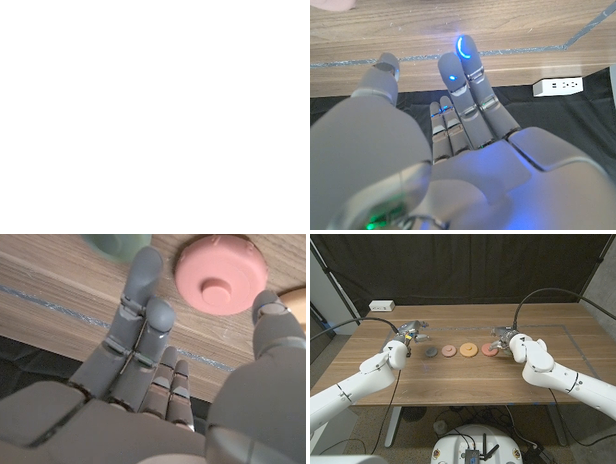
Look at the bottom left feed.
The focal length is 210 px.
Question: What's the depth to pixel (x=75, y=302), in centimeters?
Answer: I'd estimate 31.2 cm.

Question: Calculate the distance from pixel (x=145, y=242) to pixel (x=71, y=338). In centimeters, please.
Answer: 31.8 cm or so.

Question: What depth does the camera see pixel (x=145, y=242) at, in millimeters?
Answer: Approximately 170 mm.

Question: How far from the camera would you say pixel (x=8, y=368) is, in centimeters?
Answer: Approximately 52.2 cm.

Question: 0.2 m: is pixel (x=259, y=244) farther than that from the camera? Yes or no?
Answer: no

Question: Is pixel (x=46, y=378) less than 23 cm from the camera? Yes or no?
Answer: no

